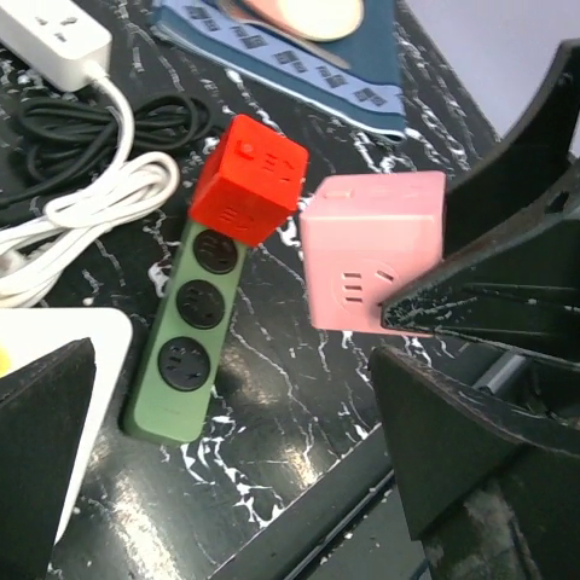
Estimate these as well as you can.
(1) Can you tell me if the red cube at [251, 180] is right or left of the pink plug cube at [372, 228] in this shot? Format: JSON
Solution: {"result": "left"}
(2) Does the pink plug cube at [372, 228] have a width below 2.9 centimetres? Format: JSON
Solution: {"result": false}
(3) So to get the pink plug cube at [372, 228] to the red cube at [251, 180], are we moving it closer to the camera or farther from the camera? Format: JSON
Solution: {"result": "farther"}
